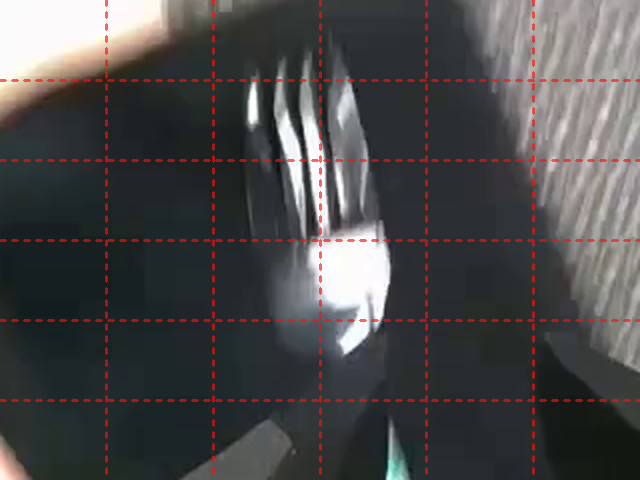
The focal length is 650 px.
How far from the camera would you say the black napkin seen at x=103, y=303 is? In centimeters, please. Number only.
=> 13.5
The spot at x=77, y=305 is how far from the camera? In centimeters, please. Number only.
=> 13.5
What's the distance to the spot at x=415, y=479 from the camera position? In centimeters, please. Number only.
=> 13.8
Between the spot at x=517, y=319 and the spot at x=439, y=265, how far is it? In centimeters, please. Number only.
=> 2.3
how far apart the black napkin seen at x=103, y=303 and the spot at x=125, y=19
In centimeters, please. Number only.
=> 5.9
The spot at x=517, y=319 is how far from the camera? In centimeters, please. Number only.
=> 14.6
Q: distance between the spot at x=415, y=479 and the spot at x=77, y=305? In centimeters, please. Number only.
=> 7.9
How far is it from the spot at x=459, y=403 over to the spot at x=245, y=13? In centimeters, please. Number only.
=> 9.6
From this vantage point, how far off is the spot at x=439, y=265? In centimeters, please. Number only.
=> 14.2
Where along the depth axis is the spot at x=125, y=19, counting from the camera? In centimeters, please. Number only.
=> 14.0
